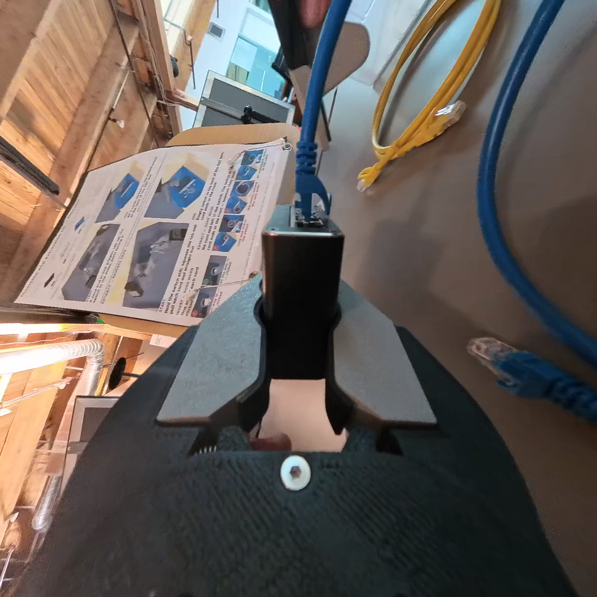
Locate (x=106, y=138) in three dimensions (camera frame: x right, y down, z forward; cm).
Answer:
(-328.3, -274.0, 429.0)

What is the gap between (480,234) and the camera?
133 millimetres

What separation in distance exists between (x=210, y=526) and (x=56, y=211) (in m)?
4.669

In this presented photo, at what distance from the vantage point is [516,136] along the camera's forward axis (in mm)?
128

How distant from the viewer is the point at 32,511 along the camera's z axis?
4260mm

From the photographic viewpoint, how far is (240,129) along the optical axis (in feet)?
1.291

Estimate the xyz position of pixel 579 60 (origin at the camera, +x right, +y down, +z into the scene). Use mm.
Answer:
(123, -104, 109)

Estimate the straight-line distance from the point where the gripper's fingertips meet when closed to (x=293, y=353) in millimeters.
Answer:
63

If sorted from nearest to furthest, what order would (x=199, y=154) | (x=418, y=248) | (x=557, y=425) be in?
(x=557, y=425), (x=418, y=248), (x=199, y=154)

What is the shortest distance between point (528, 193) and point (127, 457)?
0.177 m

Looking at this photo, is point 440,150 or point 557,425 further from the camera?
point 440,150

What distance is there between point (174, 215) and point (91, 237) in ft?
0.526

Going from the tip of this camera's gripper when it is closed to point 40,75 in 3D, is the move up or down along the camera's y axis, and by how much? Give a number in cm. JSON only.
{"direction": "up", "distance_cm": 253.1}

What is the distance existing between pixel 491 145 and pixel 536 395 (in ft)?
0.391

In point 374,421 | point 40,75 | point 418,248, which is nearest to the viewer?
point 374,421

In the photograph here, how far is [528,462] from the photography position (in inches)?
3.57

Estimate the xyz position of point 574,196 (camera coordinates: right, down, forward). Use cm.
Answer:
(10.8, -4.0, 9.8)

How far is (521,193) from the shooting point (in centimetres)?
11.8

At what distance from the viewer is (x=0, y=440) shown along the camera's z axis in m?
3.693

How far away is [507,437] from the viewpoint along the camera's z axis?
9.8 centimetres

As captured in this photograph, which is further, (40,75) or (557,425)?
(40,75)

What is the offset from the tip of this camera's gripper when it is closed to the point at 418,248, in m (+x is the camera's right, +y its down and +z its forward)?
(0.084, -0.020, 0.023)

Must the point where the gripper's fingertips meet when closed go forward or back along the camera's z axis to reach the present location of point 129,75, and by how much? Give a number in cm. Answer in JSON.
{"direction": "forward", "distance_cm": 430.6}

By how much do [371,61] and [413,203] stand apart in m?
0.263

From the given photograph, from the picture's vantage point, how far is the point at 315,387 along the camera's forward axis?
27.2 cm

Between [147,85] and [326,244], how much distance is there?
7.071 m

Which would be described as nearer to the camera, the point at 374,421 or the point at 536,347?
the point at 374,421
